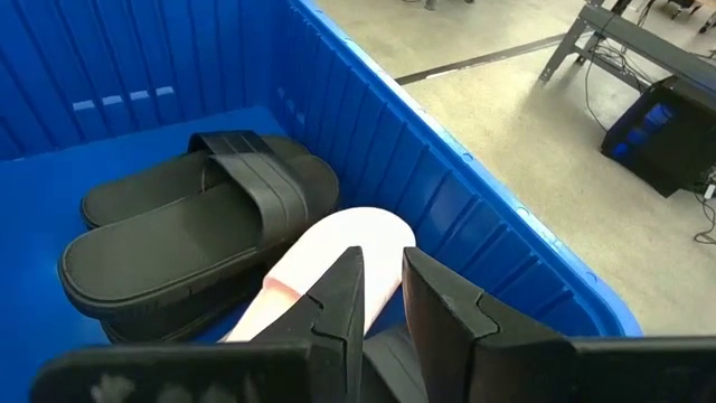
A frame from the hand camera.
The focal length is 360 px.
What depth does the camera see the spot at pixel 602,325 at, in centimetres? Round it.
23
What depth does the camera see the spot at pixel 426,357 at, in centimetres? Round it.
8
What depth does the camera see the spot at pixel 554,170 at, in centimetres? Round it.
214
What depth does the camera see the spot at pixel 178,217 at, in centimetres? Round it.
32
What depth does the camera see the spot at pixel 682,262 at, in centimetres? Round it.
185
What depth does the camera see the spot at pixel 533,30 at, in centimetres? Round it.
339
